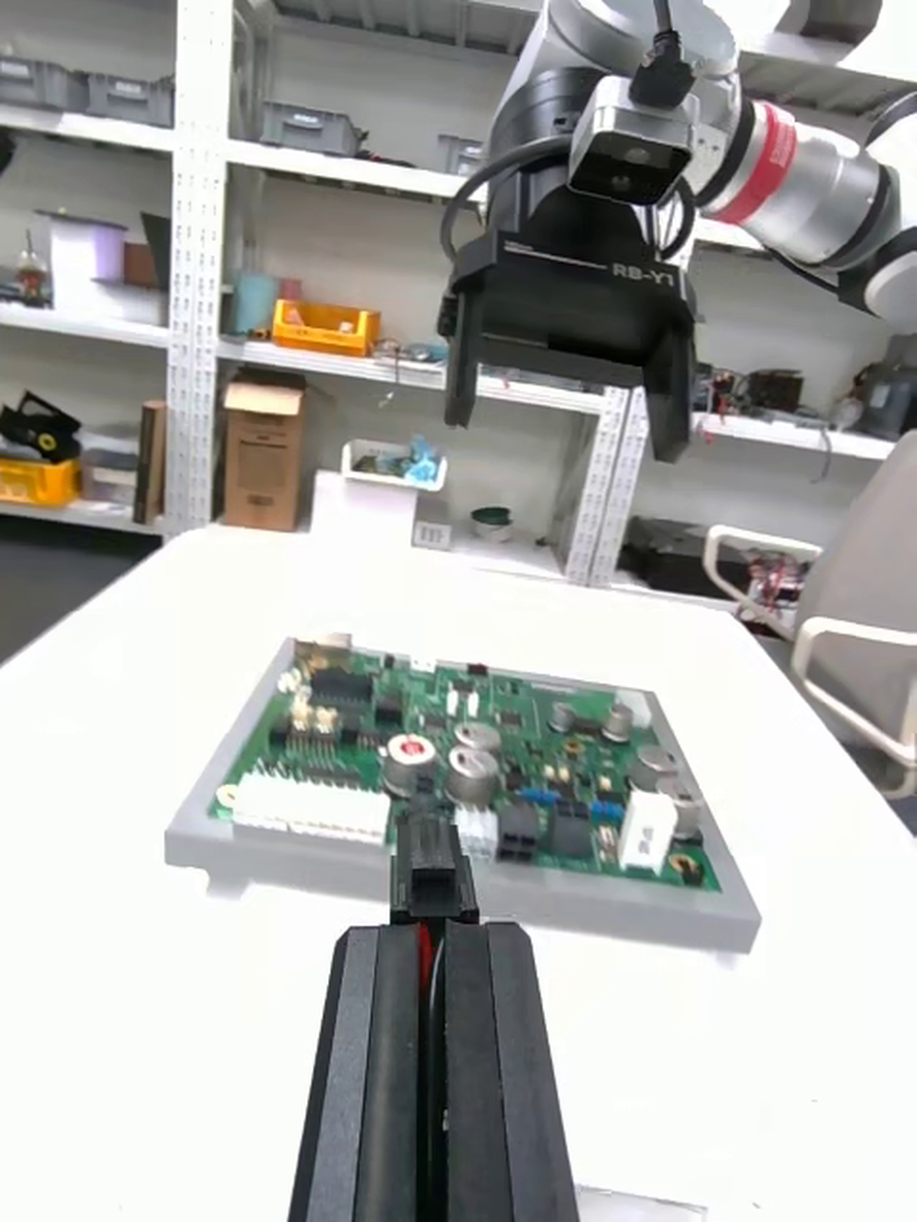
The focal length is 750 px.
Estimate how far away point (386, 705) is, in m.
0.336
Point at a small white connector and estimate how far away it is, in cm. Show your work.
Pixel: (648, 829)
Edge pixels: (638, 867), (657, 793)
Size in the image = sqrt((657 - 638)**2 + (867 - 793)**2) = 76 px
Actual size ~ 2.8 cm
Distance from the camera = focal length * actual size / size in the image = 750 * 2.8 / 76 = 27.6 cm
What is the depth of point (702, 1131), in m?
0.329
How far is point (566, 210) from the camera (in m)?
0.338
